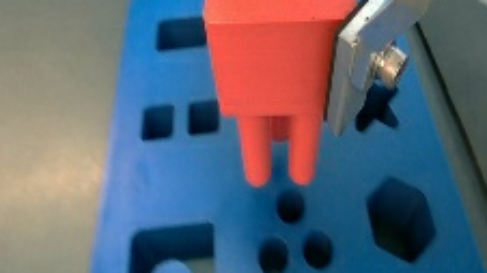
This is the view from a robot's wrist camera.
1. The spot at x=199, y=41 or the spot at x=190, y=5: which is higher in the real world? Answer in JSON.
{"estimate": "spot at x=190, y=5"}
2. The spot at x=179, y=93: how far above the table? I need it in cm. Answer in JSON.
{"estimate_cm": 5.0}
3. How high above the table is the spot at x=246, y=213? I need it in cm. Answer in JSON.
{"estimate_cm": 5.0}
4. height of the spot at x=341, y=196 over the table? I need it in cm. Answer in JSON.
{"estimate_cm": 4.9}
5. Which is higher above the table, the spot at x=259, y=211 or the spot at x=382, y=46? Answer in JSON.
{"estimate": "spot at x=382, y=46"}
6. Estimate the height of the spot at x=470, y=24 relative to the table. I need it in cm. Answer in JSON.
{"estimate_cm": 3.9}
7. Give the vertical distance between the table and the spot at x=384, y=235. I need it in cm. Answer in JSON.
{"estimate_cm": 0.0}
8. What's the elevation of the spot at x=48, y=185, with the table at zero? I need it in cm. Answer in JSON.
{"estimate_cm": 0.0}
